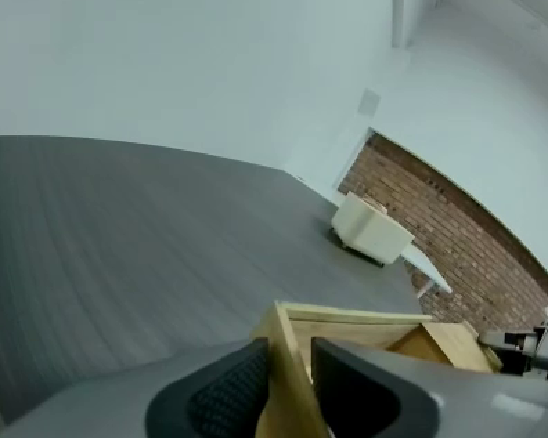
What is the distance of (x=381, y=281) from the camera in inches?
18.02

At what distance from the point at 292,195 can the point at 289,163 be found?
54.1cm

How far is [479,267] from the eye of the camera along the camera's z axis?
4.726ft

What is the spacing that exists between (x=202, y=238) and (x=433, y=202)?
2.06 metres

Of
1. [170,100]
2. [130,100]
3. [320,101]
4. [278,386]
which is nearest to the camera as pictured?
[278,386]

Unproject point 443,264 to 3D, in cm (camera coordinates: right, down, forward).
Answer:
(161.5, 40.2, 160.8)

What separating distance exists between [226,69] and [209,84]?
6.7 centimetres

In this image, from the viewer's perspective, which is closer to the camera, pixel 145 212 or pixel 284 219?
pixel 145 212

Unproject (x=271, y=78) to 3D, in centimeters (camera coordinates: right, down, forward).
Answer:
(-1.2, -50.5, 68.5)

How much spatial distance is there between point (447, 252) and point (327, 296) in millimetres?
2028

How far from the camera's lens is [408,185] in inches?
67.06

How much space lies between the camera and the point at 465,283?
151.1 cm

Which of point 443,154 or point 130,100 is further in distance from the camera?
point 443,154

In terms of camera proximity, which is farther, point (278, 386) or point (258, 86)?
point (258, 86)

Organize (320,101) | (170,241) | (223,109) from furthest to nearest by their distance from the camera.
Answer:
(320,101), (223,109), (170,241)

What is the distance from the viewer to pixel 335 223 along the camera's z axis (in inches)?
22.67

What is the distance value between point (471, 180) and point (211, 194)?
2035mm

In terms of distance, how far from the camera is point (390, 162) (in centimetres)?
175.5

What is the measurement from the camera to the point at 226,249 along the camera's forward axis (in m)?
0.27

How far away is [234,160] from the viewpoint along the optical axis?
777 mm

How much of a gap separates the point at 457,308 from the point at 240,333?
247.0cm

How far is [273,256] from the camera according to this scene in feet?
1.04

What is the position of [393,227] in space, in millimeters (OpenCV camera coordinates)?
(308, 16, 491)
